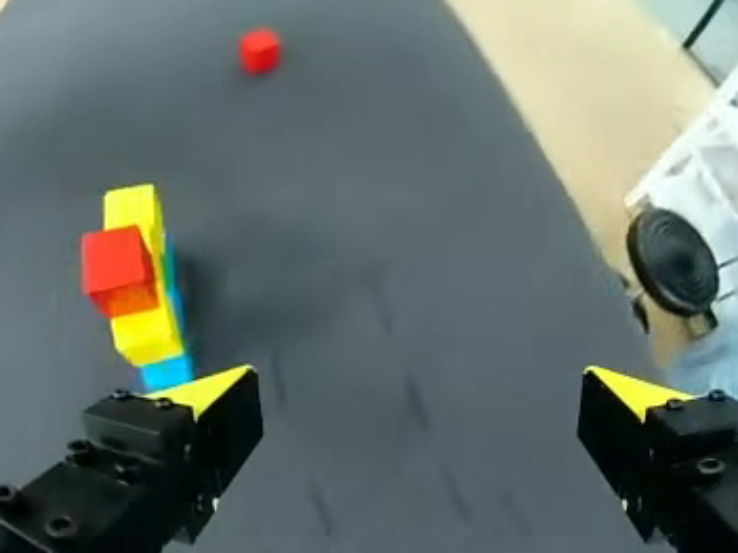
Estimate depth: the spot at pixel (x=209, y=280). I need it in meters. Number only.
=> 0.306
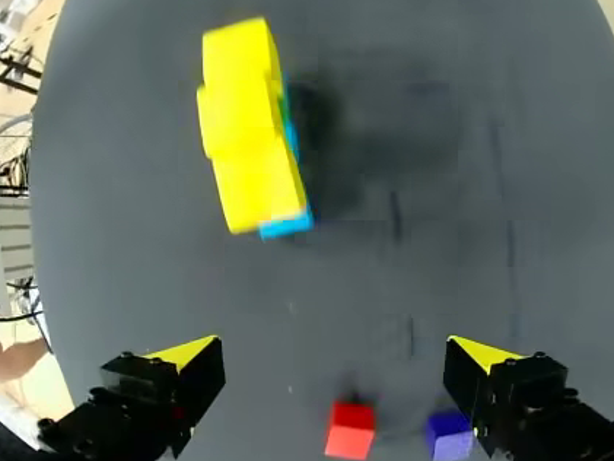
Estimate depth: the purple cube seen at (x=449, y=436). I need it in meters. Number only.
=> 0.168
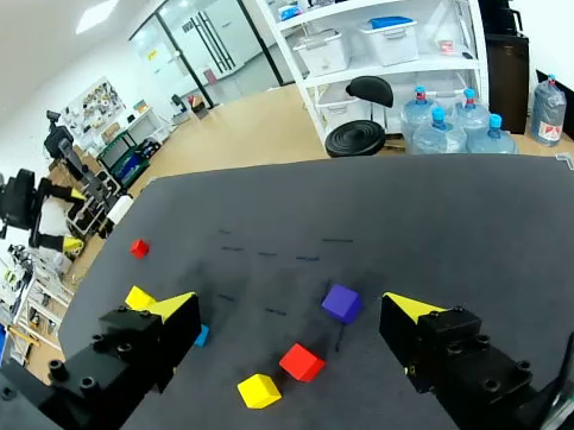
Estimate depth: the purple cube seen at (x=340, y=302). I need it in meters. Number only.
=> 0.249
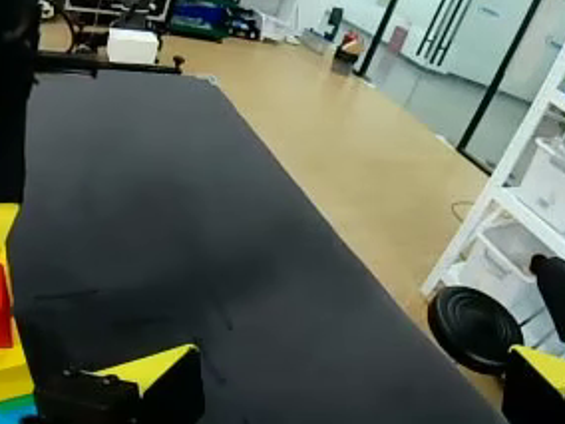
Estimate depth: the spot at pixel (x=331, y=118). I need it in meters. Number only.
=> 3.057
